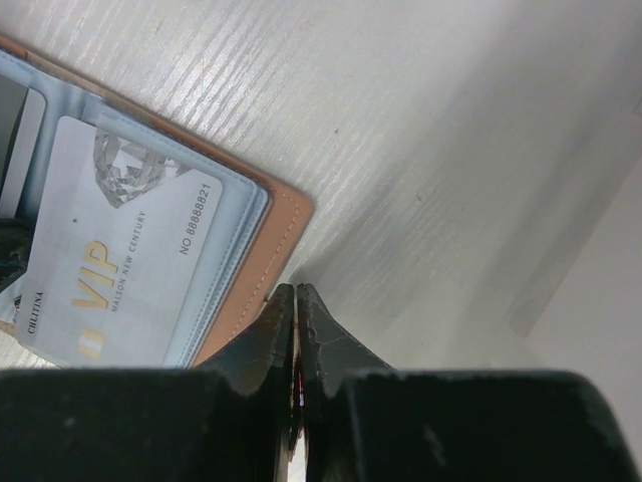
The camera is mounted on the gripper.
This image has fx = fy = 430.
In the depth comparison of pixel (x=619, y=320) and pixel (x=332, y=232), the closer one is pixel (x=619, y=320).
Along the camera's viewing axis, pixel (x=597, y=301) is 12.8 centimeters out.
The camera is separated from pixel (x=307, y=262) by 15.0 centimeters.
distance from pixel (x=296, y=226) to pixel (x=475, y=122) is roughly 6.5 centimeters
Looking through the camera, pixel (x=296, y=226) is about 14.5 centimeters away.
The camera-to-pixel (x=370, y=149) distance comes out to 13.8 centimeters.
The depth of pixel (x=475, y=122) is 13.4 centimeters.
